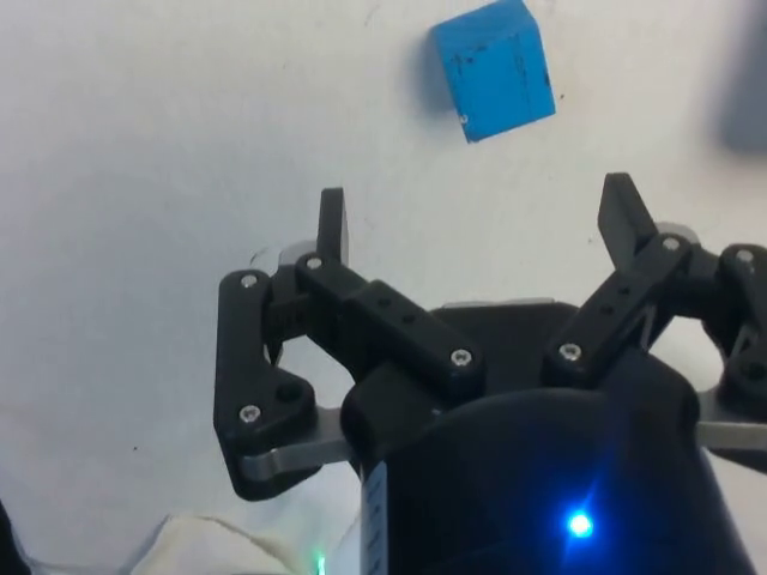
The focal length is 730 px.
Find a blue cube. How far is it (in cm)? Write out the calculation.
Position in the image: (494, 67)
Edges: (448, 84), (543, 51)
Size in pixels = sqrt((543 - 448)**2 + (84 - 51)**2) = 101 px
True size ~ 4.9 cm
Depth = focal length * true size / size in pixels = 730 * 4.9 / 101 = 35.4 cm
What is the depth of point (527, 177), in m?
0.46
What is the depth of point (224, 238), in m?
0.48
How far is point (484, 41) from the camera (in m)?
0.36
